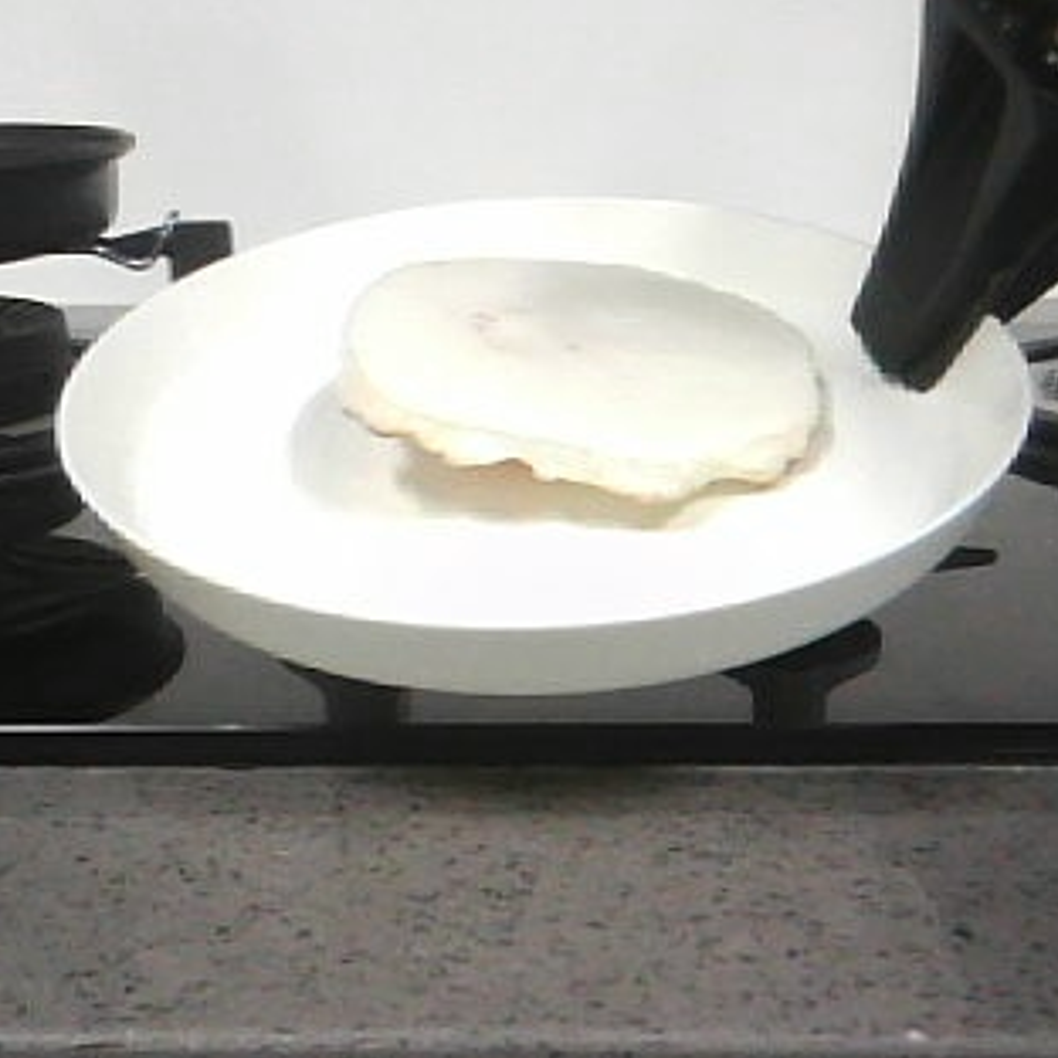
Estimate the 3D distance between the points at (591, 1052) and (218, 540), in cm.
13.1
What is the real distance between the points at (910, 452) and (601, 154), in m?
0.484
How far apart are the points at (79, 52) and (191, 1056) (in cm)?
65.0
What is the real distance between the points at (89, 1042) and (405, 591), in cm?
10.0
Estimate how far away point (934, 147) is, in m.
0.336
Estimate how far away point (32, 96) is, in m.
0.761
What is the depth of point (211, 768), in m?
0.310
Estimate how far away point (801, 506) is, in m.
0.310
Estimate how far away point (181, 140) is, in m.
0.764
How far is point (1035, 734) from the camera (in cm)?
31.0
